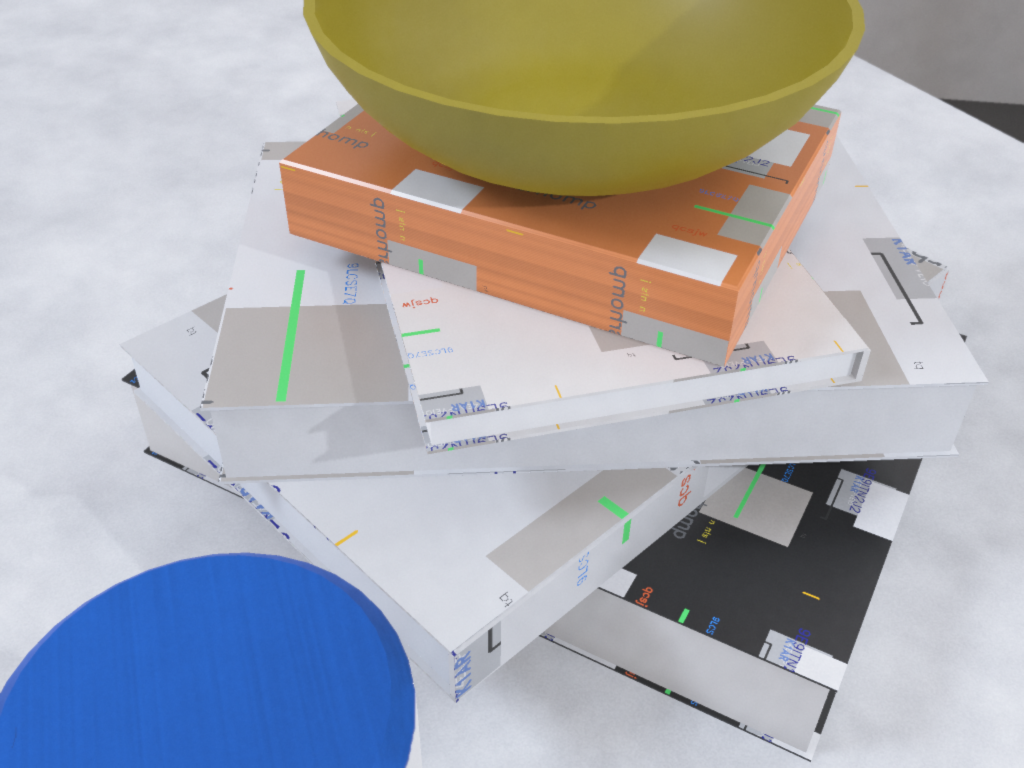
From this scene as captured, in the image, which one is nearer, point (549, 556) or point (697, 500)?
point (549, 556)

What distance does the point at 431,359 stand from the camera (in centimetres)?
27.2

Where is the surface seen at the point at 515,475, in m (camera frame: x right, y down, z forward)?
(0.001, 0.026, 0.297)

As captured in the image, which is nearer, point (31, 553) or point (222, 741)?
point (222, 741)

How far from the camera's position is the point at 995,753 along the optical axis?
0.968 feet

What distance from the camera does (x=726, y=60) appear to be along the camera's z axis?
321 millimetres

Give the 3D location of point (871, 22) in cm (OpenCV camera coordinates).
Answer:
(84.6, -85.1, 248.1)

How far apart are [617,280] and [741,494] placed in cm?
9.0

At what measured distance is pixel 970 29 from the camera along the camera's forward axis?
8.072 ft

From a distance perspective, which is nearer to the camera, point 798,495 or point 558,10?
point 798,495

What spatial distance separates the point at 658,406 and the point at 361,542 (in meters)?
0.09

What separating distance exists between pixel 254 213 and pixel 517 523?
14.1cm

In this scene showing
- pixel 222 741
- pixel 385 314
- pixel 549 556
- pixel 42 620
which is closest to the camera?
pixel 222 741

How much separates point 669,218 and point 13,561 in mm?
237

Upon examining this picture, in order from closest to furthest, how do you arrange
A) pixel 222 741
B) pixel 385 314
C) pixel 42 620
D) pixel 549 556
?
1. pixel 222 741
2. pixel 549 556
3. pixel 385 314
4. pixel 42 620

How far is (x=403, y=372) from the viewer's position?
0.937 ft

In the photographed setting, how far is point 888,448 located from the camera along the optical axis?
30.2cm

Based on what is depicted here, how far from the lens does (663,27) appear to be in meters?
0.34

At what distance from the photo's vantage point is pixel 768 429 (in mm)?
294

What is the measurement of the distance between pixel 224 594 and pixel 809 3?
0.23 meters

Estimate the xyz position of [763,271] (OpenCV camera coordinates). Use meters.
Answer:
(0.067, -0.030, 0.280)

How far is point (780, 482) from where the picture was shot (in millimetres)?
325

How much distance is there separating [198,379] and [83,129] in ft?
1.00
